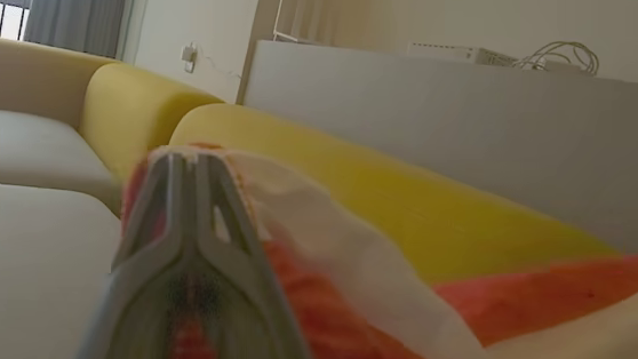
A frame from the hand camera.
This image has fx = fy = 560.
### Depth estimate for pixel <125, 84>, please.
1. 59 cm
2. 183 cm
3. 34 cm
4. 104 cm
2.

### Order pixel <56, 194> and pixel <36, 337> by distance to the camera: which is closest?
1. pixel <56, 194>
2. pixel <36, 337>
2.

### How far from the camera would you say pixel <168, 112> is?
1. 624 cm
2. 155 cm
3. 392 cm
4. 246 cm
2.

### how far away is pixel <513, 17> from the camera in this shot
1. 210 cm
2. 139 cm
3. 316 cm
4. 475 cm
2.

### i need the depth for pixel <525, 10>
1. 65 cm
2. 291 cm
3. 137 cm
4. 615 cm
3.

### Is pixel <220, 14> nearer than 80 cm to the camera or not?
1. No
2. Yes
1.

